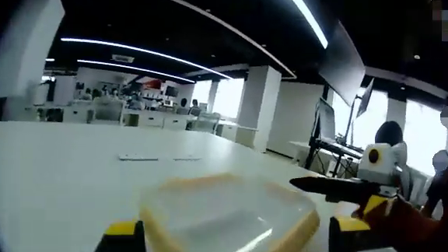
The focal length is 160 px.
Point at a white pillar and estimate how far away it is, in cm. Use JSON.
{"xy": [261, 85], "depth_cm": 461.7}
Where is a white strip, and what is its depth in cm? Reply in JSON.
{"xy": [163, 74], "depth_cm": 578.5}
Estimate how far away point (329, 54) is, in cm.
65.4
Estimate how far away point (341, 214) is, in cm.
33.5
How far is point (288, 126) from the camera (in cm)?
506.0
